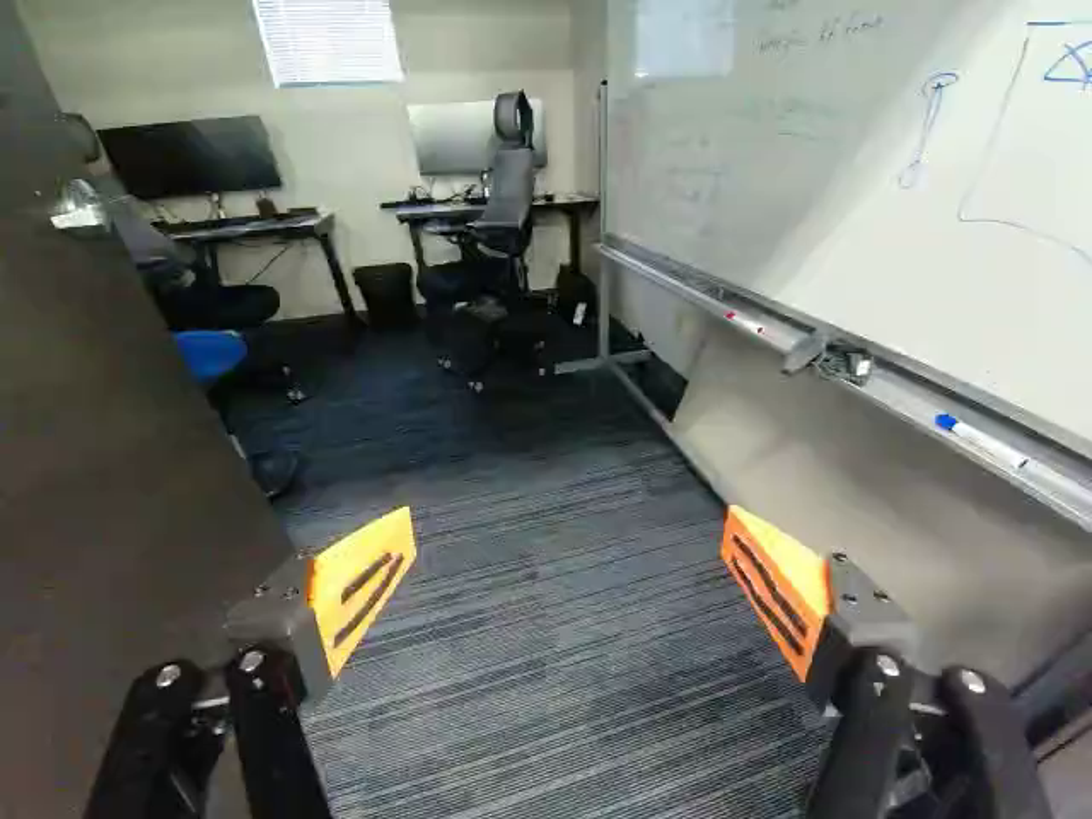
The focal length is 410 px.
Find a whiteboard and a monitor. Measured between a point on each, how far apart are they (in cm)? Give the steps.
Whiteboard: at (874, 162), depth ≈ 64.3 cm
Monitor: at (195, 157), depth ≈ 218.8 cm
Offset across the image ≈ 275.6 cm
Depth offset = 218.8 − 64.3 = 154.5 cm
Straight-line distance = √(offset across the image² + depth offset²) = √(275.6² + 154.5²) = 316.0 cm
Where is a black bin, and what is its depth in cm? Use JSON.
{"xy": [384, 285], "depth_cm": 276.5}
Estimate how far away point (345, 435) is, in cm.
180.2
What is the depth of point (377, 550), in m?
0.155
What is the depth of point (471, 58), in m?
2.415
